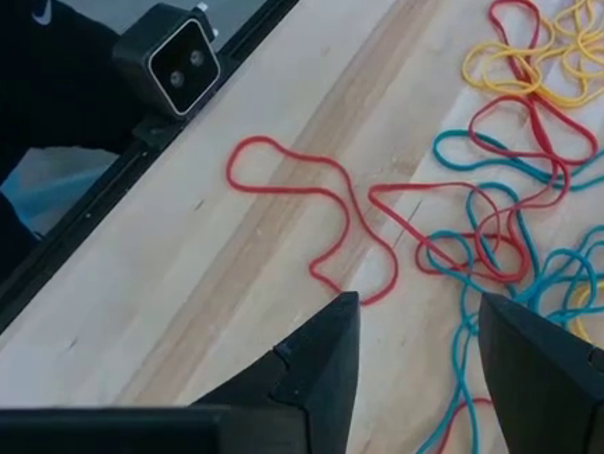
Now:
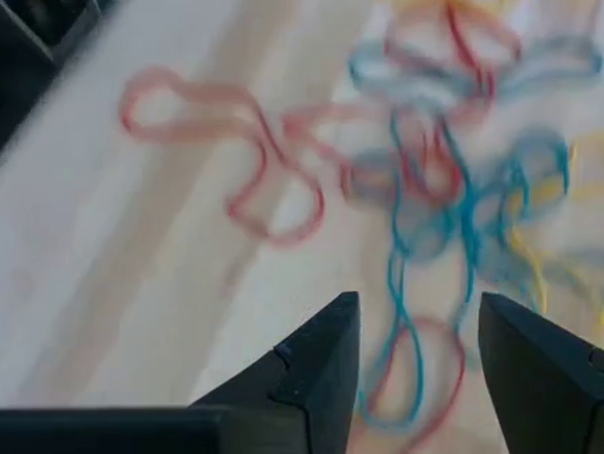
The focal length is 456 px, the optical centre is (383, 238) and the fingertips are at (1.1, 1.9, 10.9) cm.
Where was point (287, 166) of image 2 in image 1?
[367, 233]
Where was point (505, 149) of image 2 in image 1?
[575, 241]
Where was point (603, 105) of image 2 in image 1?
out of view
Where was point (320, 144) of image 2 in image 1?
[401, 216]
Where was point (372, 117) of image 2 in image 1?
[451, 196]
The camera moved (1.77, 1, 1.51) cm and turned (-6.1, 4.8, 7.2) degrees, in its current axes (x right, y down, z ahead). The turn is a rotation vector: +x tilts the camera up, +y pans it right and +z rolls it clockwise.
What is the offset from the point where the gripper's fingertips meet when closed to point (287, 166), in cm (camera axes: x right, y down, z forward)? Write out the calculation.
Match in image 1: (367, 233)
Lens distortion: small
Corrected for the turn = (367, 233) rotated by (6.1, -4.8, -7.2) degrees = (325, 189)
Shift in x = 325 - 287 = 38 px
Pixels from centre = 325 - 383 = -58 px
Depth = (focal length * move right - pixels from centre * move ahead) / shift = (456 * 1.77 - (-58) * 1.51) / 38 = (807.12 - (-87.58)) / 38 = 894.7 / 38 = 23.5 cm
Right of the camera = (x - centre x) * depth / focal length = (287 - 383) * 23.5 / 456 = -4.9 cm
Down from the camera = (y - centre y) * depth / focal length = (166 - 238) * 23.5 / 456 = -3.7 cm
Offset = (right, down, depth) - fingertips = (-4.9, -3.7, 23.5) - (1.1, 1.9, 10.9) = (-6.0, -5.6, 12.6) cm
Between the fingers? no
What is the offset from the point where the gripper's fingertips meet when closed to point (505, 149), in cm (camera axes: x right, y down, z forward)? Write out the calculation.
Match in image 1: (575, 241)
Lens distortion: small
Corrected for the turn = (575, 241) rotated by (6.1, -4.8, -7.2) degrees = (529, 172)
Shift in x = 529 - 505 = 24 px
Pixels from centre = 529 - 383 = 146 px
Depth = (focal length * move right - pixels from centre * move ahead) / shift = (456 * 1.77 - 146 * 1.51) / 24 = (807.12 - 220.46) / 24 = 586.66 / 24 = 24.4 cm
Right of the camera = (x - centre x) * depth / focal length = (505 - 383) * 24.4 / 456 = 6.5 cm
Down from the camera = (y - centre y) * depth / focal length = (149 - 238) * 24.4 / 456 = -4.8 cm
Offset = (right, down, depth) - fingertips = (6.5, -4.8, 24.4) - (1.1, 1.9, 10.9) = (5.4, -6.7, 13.5) cm
Between the fingers? no
